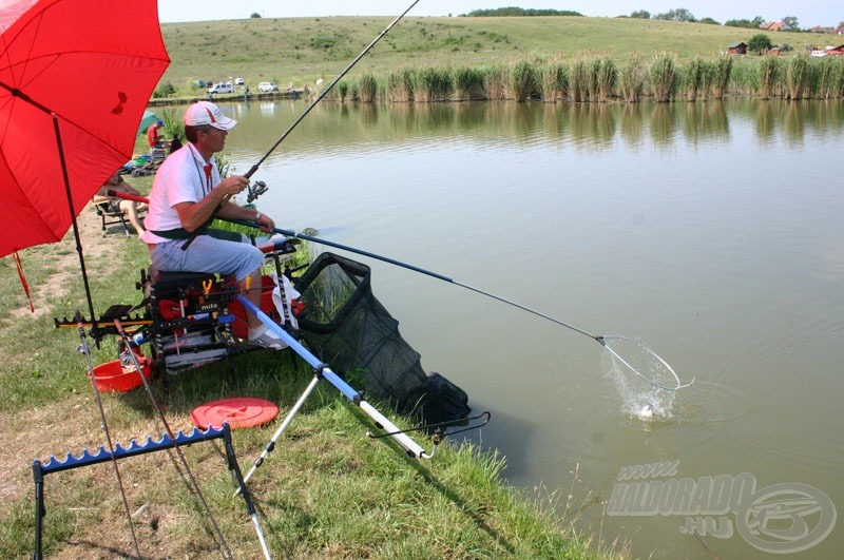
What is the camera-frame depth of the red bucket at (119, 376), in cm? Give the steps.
Edge pixels: (95, 380), (151, 370)
Actual size across the view: about 35.6 cm
Apparent size = sqrt((151 - 95)^2 + (380 - 370)^2) = 57 px
Focal length: about 740 px
Distance from the camera = focal length * actual size / apparent size = 740 * 35.6 / 57 = 462.2 cm
